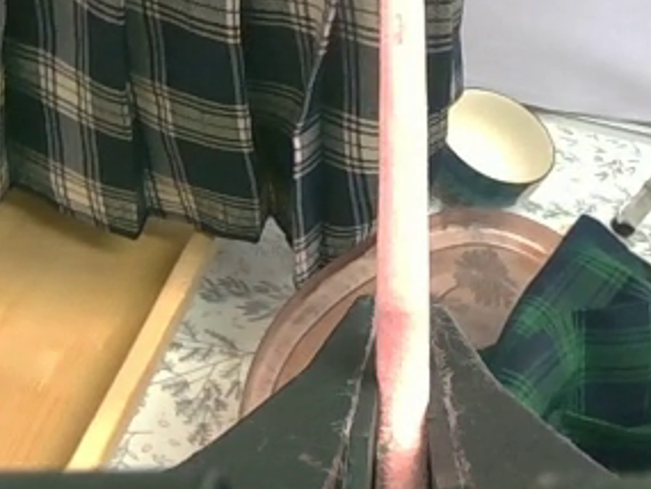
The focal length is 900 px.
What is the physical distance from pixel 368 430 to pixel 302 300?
471 millimetres

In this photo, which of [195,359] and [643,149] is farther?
[643,149]

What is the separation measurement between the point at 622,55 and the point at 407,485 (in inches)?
34.92

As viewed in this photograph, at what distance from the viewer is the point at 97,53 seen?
0.52 meters

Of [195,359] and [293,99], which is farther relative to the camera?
[195,359]

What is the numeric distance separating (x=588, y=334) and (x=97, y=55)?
343 mm

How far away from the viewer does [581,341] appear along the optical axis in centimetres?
56.0

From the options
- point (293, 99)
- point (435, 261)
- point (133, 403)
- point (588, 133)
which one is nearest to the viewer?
point (293, 99)

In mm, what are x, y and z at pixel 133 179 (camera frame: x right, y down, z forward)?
(-122, -42, 591)

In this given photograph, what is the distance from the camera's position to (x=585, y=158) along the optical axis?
0.90 meters

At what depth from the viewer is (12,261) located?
2.109 feet

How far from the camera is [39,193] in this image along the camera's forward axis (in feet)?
2.05

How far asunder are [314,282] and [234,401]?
11.6 cm

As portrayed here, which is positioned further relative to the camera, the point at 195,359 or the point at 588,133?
the point at 588,133

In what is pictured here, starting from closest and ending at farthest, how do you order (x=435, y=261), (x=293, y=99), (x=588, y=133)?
1. (x=293, y=99)
2. (x=435, y=261)
3. (x=588, y=133)

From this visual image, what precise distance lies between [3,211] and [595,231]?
0.42 m

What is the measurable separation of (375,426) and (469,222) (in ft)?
1.83

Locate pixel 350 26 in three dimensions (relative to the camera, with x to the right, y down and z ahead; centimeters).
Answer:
(1.4, -11.8, 48.1)

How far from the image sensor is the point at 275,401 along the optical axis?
3.93 inches

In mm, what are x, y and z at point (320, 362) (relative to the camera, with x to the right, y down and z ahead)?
(0, 15, 113)

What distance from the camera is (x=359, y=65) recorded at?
1.619 feet

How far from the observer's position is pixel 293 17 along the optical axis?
491 millimetres

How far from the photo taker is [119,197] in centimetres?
60.0
